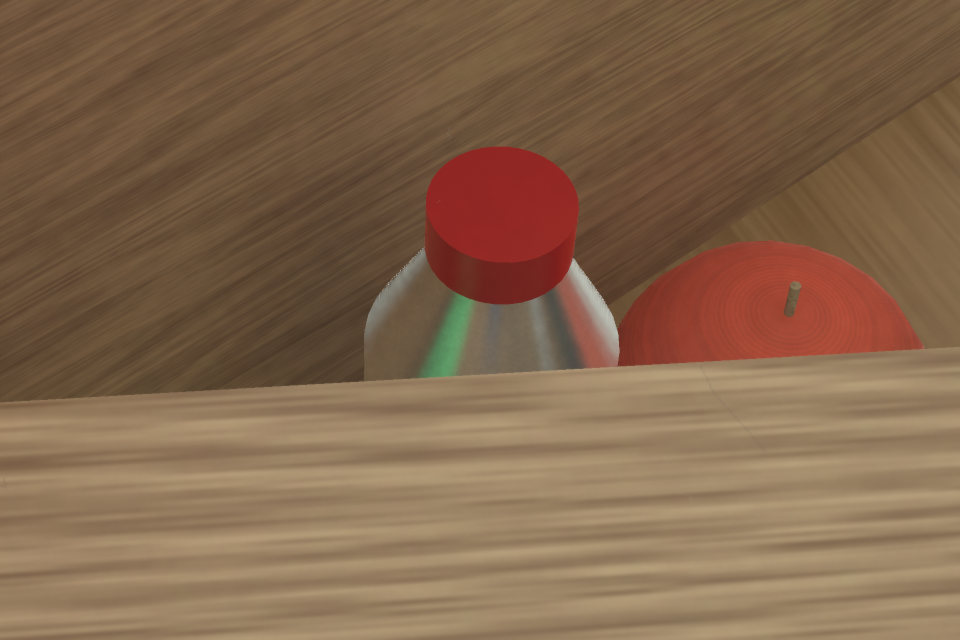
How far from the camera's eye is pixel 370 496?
0.219 meters

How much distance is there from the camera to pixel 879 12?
0.576 m

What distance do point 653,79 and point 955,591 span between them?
1.026ft

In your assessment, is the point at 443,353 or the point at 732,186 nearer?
the point at 443,353

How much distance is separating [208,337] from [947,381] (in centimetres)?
25.2

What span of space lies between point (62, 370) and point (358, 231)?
0.077m

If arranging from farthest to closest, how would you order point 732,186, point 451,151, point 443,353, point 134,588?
point 732,186, point 451,151, point 443,353, point 134,588

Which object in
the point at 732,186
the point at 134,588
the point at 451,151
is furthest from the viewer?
the point at 732,186

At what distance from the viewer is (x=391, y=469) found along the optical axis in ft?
0.725

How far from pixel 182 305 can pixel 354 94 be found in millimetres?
58

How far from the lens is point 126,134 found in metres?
0.393

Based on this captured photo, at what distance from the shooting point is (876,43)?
58.7 cm

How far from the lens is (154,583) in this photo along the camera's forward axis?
0.212 m

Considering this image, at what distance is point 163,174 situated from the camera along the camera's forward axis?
0.409 meters

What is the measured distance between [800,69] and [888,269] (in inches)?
2.65

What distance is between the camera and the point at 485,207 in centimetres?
40.8

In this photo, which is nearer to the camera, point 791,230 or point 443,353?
point 443,353

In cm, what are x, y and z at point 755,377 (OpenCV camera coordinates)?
(3.0, 0.6, 23.0)

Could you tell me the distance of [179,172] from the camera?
412 millimetres

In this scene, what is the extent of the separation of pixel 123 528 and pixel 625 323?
304 millimetres

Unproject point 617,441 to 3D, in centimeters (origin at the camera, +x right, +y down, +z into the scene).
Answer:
(1.5, 1.3, 22.5)

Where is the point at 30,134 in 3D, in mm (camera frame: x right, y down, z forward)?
(-81, -33, 375)

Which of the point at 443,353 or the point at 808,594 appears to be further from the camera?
the point at 443,353
